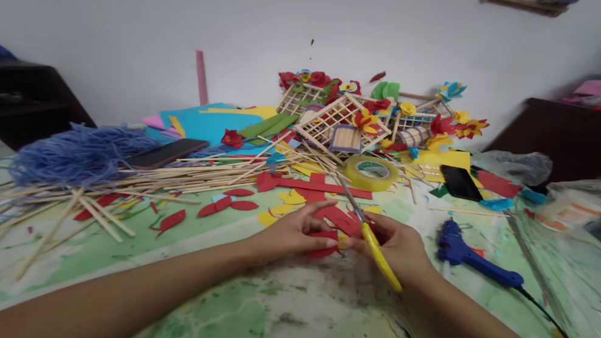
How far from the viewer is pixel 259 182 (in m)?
0.42

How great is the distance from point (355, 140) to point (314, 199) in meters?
0.22

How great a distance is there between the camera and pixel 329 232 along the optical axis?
10.44 inches

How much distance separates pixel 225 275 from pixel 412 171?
0.50 m

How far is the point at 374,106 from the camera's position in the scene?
1.833 ft

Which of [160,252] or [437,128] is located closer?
[160,252]

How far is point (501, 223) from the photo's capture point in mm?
350

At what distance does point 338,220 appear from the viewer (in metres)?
0.34

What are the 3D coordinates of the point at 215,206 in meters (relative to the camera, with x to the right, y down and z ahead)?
(-0.146, 0.088, 0.362)

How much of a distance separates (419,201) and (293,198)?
284 millimetres

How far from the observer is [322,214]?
353 millimetres

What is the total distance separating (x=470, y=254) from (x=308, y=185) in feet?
1.04

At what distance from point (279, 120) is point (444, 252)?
0.60m

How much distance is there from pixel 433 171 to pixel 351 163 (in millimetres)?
262

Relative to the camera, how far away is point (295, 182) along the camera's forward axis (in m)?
0.43

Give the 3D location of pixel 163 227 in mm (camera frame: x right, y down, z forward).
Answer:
(-205, 118, 327)

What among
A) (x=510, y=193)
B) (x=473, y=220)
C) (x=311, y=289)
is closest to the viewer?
(x=311, y=289)

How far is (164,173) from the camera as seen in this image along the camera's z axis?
42.0 cm

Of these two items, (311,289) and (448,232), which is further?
(448,232)

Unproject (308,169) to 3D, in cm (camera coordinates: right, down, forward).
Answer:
(2.2, 0.0, 48.7)

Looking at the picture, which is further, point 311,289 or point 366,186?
point 366,186

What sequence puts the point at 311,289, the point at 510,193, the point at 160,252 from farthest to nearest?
1. the point at 510,193
2. the point at 160,252
3. the point at 311,289

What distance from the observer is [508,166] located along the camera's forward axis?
505mm
